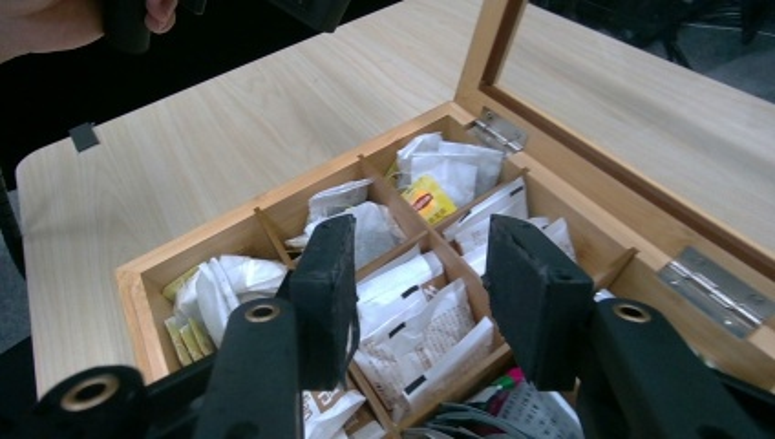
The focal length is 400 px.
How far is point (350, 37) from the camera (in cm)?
49.1
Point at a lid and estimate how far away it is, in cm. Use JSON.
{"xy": [671, 130], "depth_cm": 34.3}
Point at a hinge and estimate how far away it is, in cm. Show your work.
Position in the image: (724, 297)
Endpoints: (704, 310), (729, 273)
Size in pixels = √((729 − 704)² + (310 − 273)²) = 45 px
True size ≈ 1.9 cm
Distance = focal length × true size ÷ size in pixels = 400 × 1.9 ÷ 45 = 16.9 cm
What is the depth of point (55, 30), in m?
0.218
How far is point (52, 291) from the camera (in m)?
0.294
